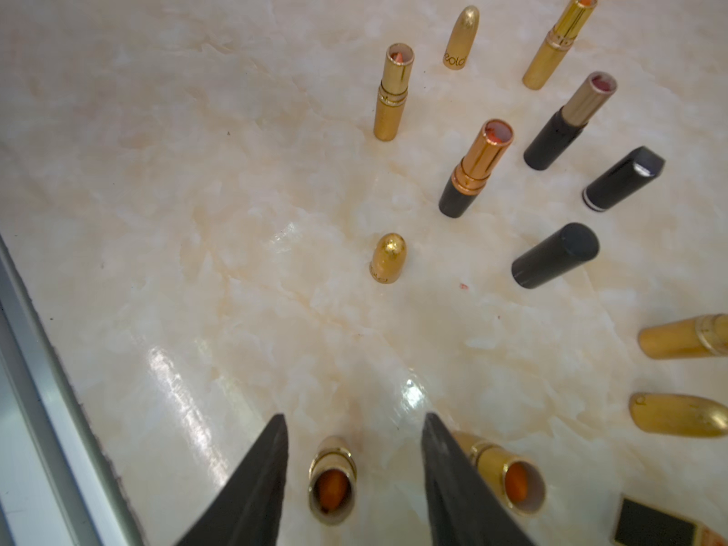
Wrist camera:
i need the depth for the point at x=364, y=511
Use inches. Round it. 6 inches
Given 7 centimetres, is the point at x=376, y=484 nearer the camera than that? nope
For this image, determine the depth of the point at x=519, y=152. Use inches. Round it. 9 inches
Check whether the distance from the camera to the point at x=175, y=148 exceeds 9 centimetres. yep
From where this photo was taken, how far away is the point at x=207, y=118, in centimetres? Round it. 22 centimetres
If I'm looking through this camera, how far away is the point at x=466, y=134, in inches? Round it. 9 inches
